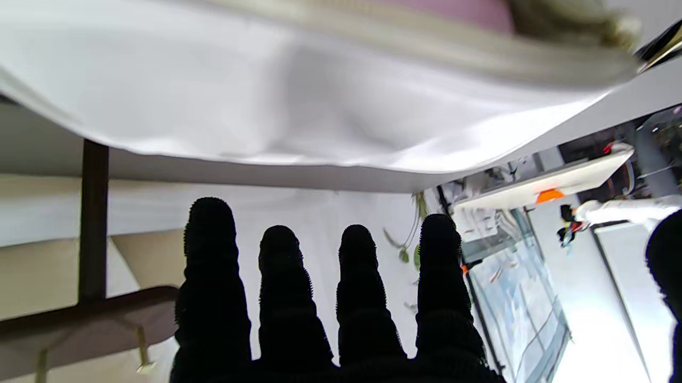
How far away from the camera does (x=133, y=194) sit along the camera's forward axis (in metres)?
0.386

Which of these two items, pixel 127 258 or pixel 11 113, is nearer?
pixel 11 113

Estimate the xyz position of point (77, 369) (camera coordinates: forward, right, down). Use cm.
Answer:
(28.6, -27.1, 18.1)

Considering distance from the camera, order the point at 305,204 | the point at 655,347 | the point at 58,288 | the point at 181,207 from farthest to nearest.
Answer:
1. the point at 655,347
2. the point at 305,204
3. the point at 181,207
4. the point at 58,288

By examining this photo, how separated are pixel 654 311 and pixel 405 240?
9.129 ft

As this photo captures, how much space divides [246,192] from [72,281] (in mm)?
251

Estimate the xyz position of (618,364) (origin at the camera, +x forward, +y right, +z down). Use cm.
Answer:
(228.1, 217.2, 141.2)

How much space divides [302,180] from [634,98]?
60.6cm

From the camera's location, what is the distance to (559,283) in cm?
248.6

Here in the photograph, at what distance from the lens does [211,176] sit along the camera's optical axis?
0.442m

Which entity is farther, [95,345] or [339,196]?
[339,196]

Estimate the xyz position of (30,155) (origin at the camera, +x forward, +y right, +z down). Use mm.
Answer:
(284, -316, -33)

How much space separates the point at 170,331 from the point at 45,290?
0.670ft

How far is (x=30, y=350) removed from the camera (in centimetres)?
16.3

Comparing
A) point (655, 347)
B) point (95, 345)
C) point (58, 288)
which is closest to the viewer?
point (95, 345)

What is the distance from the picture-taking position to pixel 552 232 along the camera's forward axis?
2.569 m

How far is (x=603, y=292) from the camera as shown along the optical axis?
237.0 centimetres

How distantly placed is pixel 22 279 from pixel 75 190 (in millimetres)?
104

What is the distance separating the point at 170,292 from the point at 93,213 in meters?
0.076

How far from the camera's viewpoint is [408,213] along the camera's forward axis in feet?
3.090

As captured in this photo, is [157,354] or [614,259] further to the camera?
[614,259]

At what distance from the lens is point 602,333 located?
233.6cm

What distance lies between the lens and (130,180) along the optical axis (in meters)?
0.388
